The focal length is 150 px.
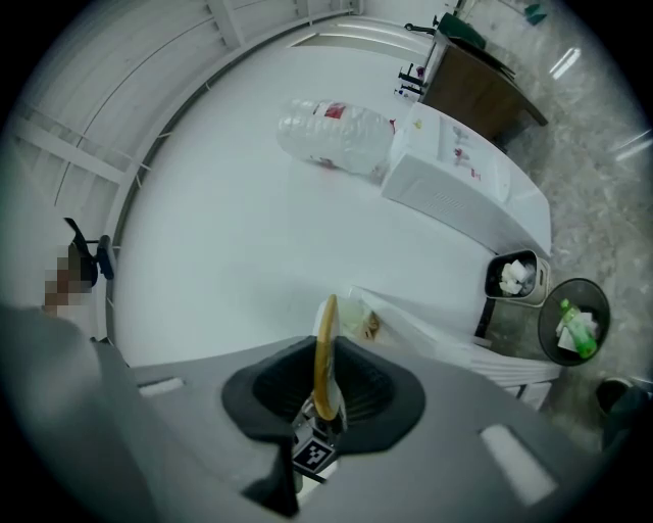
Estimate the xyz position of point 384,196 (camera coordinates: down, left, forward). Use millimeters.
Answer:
(-265, -230, 593)

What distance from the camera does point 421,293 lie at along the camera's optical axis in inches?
21.96

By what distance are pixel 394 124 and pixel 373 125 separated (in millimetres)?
97

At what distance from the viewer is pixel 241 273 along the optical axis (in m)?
0.60

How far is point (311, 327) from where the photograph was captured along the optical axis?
573 mm

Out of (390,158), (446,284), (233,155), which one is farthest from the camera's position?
(233,155)

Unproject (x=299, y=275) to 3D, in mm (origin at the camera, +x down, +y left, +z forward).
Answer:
(58, 113, 589)

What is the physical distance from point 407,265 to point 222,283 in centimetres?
78.6

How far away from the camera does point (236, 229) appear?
2.013 feet

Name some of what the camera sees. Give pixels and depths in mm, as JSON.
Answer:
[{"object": "plastic bottle", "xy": [337, 132], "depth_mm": 414}]

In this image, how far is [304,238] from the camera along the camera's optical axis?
597 millimetres

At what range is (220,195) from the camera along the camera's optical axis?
63.0 centimetres

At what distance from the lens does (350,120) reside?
1.254ft

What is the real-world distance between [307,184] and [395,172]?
35.5 cm

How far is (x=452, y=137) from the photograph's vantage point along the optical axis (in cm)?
32.0

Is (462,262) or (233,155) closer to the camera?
(462,262)

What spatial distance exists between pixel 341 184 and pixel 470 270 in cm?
69.4

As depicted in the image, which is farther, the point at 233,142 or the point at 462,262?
the point at 233,142
